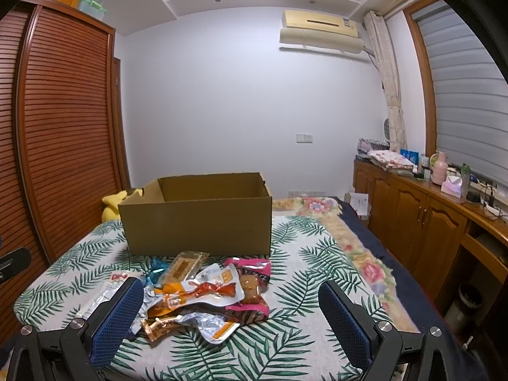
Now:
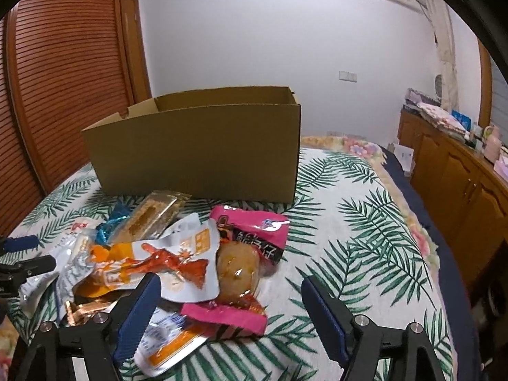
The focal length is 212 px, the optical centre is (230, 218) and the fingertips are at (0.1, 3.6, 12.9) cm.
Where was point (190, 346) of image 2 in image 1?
[232, 329]
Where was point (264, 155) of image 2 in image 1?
[251, 227]
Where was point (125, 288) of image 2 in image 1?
[184, 306]
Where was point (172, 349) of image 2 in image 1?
[223, 331]
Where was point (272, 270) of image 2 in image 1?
[265, 289]
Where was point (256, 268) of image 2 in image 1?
[258, 286]
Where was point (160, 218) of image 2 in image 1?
[194, 268]
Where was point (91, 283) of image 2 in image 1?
[153, 309]
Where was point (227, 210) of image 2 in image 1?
[235, 259]
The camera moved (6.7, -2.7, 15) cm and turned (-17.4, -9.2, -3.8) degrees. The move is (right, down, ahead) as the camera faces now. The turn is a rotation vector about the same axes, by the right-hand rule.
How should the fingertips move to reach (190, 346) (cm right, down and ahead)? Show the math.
In image 1: (232, 329)
Lens distortion: significant, but it mostly cancels in the depth
Without the rotation = (232, 329) rotated by (17.4, 9.2, 3.8) degrees = (260, 258)
Disparity in y = 258 - 346 = -88 px
Pixels from centre = 258 - 218 = 40 px
Depth = (focal length × move down - pixels from centre × move ahead) / disparity = (212 × (-2.7) - 40 × 15) / (-88) = (-572.4 - 600) / (-88) = -1172.4 / (-88) = 13.3 cm
Right of the camera ≈ -3.0 cm
Down from the camera ≈ 9.4 cm
Offset = (right, down, depth) - fingertips = (-3.0, 9.4, 13.3) - (0.1, 3.6, 12.9) = (-3.1, 5.8, 0.4) cm
Between the fingers? no
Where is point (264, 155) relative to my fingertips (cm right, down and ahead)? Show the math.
In image 1: (251, 227)
Lens distortion: small
Without the rotation = (251, 227) rotated by (17.4, 9.2, 3.8) degrees = (289, 163)
Disparity in x = 289 - 264 = 25 px
Pixels from centre = 289 - 230 = 59 px
Depth = (focal length × move right - pixels from centre × move ahead) / disparity = (212 × 6.7 - 59 × 15) / 25 = (1420.4 - 885) / 25 = 535.4 / 25 = 21.4 cm
Right of the camera ≈ 3.6 cm
Down from the camera ≈ -6.6 cm
Offset = (right, down, depth) - fingertips = (3.6, -6.6, 21.4) - (0.1, 3.6, 12.9) = (3.5, -10.2, 8.5) cm
Between the fingers? no
